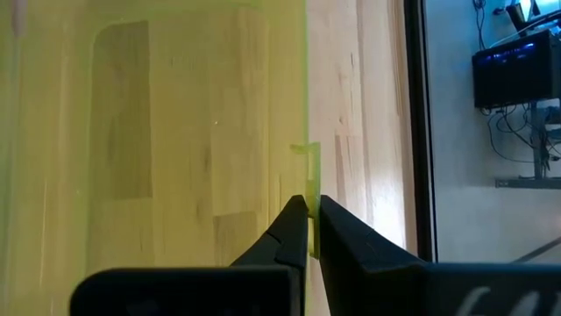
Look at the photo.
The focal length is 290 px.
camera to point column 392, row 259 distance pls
6.0 cm.

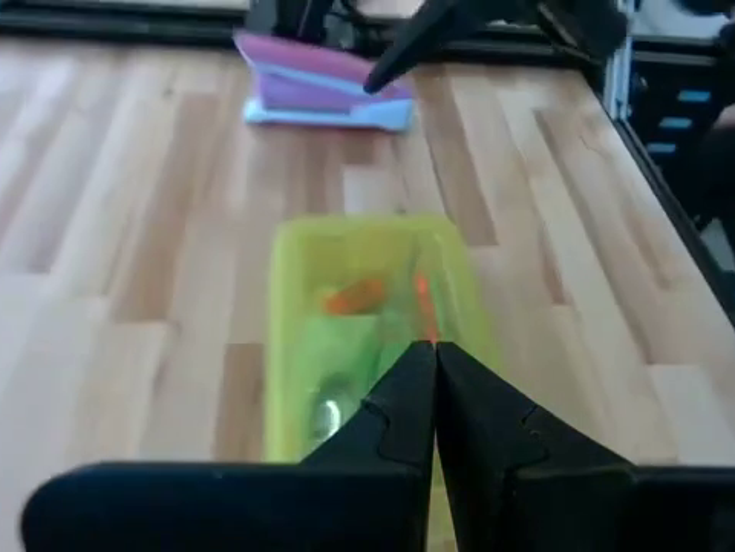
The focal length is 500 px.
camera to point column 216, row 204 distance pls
43.6 cm.

